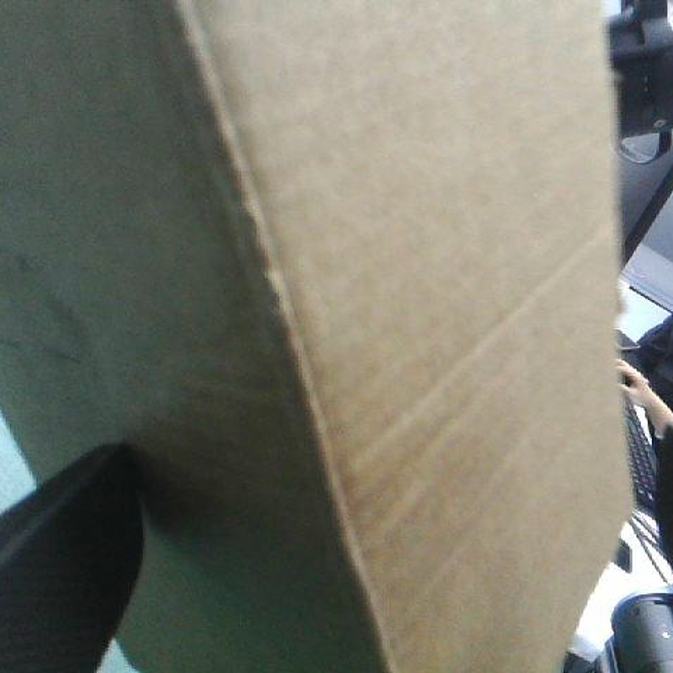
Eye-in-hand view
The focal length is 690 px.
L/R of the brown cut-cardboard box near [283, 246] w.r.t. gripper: left
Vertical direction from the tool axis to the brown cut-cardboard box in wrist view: up
